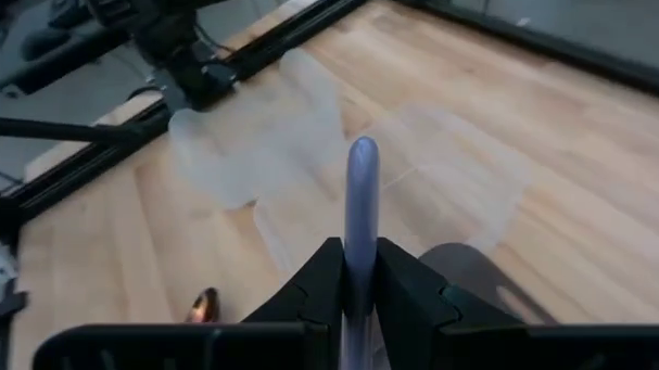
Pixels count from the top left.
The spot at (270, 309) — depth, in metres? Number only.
0.06

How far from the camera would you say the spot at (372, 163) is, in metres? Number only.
0.09

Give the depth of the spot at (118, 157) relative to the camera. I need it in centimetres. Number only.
58

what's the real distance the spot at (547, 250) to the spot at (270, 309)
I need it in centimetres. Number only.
32

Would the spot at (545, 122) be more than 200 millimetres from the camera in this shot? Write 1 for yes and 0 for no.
1

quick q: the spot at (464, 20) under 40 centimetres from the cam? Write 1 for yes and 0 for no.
0

